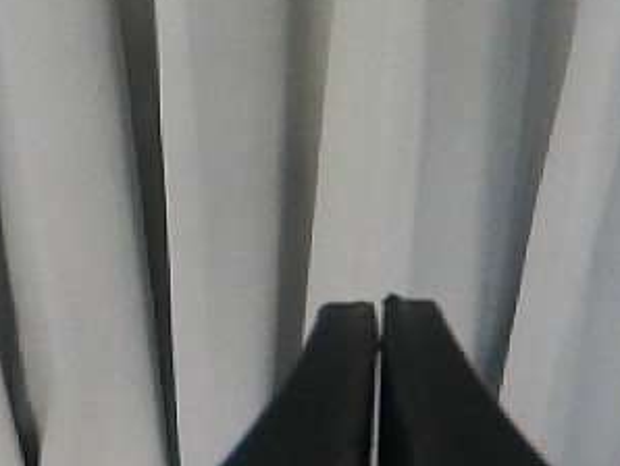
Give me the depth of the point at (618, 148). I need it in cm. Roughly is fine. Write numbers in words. fifty-one centimetres
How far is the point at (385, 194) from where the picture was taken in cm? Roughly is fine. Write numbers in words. fifty-five centimetres
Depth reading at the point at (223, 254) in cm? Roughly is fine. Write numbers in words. sixty-two centimetres
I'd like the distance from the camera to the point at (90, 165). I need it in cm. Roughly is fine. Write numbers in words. sixty-two centimetres
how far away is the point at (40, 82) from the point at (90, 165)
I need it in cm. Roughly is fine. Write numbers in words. six centimetres
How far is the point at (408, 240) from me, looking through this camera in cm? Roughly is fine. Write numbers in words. fifty-seven centimetres
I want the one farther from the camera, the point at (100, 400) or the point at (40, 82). the point at (100, 400)
